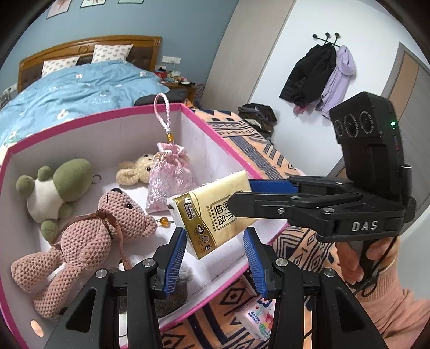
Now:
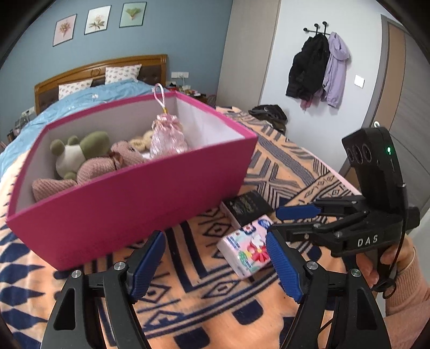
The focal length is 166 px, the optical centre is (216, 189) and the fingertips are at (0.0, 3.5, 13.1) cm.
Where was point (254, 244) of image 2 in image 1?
[270, 314]
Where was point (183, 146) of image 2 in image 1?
[191, 188]
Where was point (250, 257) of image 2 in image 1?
[267, 327]
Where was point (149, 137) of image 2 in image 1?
[144, 168]
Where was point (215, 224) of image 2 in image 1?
[230, 290]
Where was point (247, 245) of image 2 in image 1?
[265, 317]
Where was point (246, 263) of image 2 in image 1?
[265, 333]
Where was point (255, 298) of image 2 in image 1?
out of view
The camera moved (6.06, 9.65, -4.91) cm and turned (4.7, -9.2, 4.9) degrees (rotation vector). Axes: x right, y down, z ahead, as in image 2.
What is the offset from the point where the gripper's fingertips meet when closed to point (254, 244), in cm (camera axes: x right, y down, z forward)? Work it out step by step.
In image 1: (270, 314)
Lens distortion: too large to triangulate
Estimated depth ~ 17.5 cm
Right of the camera ~ 4.2 cm
Down from the camera ~ 6.1 cm
From the fingertips = (right, down, depth) - fingertips = (4.2, 6.1, 17.5) - (0.0, 3.5, 13.1) = (4.2, 2.6, 4.4) cm
Between the fingers? no
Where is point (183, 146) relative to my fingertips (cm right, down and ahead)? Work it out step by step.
In image 1: (191, 188)
Lens distortion: small
Without the rotation = (191, 188) rotated by (-4.7, 9.2, -4.9) degrees = (218, 203)
Parallax in y = 203 - 146 = 57 px
Pixels from centre = 203 - 189 = 14 px
Depth = (focal length * move down - pixels from centre * move ahead) / parallax = (166 * 9.65 - 14 * (-4.91)) / 57 = (1601.9 - (-68.74)) / 57 = 1670.64 / 57 = 29.3 cm
Right of the camera ~ -5.9 cm
Down from the camera ~ -8.0 cm
From the fingertips = (right, down, depth) - fingertips = (-5.9, -8.0, 29.3) - (0.0, 3.5, 13.1) = (-5.9, -11.5, 16.2) cm
Between the fingers? no
